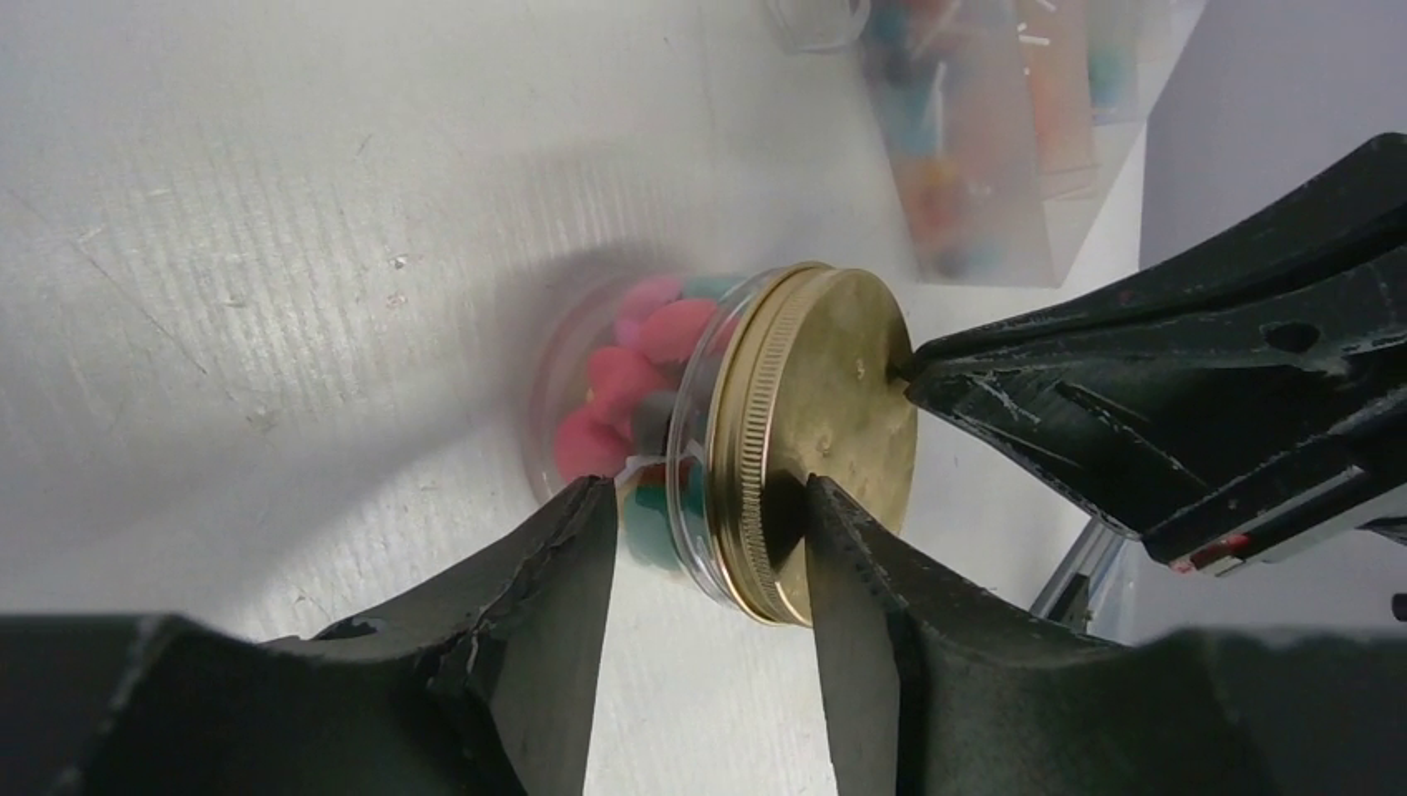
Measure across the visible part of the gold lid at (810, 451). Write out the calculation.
Physical size ≈ 7.7 cm
Opposite edges: (792, 622), (830, 268)
Size in pixels = sqrt((830 - 792)^2 + (622 - 268)^2) = 356 px
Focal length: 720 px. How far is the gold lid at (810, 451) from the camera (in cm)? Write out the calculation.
Distance from the camera = focal length * physical size / size in pixels = 720 * 7.7 / 356 = 15.6 cm
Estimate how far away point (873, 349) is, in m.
0.169
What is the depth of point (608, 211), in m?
0.166
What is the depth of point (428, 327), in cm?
14.2
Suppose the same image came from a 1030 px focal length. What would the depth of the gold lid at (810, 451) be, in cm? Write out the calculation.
Distance from the camera = focal length * physical size / size in pixels = 1030 * 7.7 / 356 = 22.3 cm
